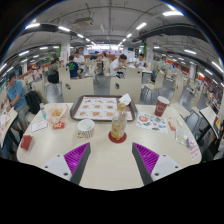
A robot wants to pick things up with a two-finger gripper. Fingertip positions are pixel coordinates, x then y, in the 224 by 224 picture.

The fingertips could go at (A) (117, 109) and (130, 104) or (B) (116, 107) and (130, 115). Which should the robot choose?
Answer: B

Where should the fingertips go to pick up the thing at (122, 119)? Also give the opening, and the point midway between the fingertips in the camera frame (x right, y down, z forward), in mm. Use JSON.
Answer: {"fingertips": [[112, 116], [126, 107]], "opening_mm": 83, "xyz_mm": [28, 1, 334]}

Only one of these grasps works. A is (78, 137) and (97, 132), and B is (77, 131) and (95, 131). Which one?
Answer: B

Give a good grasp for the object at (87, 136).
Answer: [[78, 131], [95, 128]]

